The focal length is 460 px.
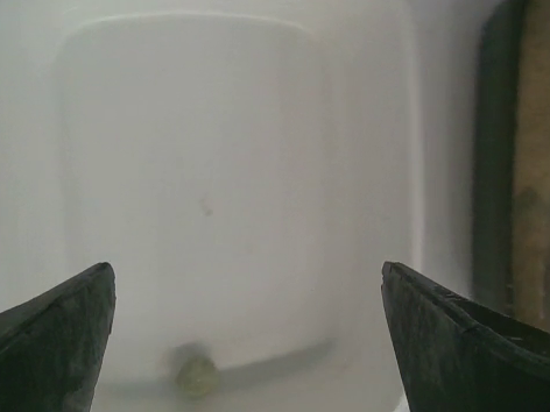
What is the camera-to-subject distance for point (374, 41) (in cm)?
33.6

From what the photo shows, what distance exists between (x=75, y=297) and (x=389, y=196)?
27.1 centimetres

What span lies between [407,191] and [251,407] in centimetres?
21.7

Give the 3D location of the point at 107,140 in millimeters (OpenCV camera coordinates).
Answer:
(-125, -49, 334)

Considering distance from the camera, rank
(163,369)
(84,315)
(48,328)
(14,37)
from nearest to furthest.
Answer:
(48,328) → (84,315) → (14,37) → (163,369)

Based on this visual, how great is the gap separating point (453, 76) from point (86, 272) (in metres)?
0.38

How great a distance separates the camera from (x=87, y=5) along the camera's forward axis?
307 millimetres

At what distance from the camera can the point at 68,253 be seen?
1.090ft

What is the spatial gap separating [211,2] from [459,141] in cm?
24.8

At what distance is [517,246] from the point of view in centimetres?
36.4

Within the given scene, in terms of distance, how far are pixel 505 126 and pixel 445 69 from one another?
79 mm

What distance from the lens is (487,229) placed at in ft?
1.28

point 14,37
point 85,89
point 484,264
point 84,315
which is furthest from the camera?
point 484,264

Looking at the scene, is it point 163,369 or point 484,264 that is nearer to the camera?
point 163,369

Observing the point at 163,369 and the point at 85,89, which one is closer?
the point at 85,89

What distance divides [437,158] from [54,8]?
0.33m

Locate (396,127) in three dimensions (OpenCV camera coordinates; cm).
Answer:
(8.7, -5.6, 33.0)

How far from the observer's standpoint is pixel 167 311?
0.36 meters

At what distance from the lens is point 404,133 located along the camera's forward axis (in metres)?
0.32

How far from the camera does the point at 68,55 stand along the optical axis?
321 millimetres

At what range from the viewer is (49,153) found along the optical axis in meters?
0.32

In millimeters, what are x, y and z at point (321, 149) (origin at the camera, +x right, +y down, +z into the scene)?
(38, -47, 381)

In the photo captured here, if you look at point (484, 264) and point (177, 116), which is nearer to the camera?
point (177, 116)
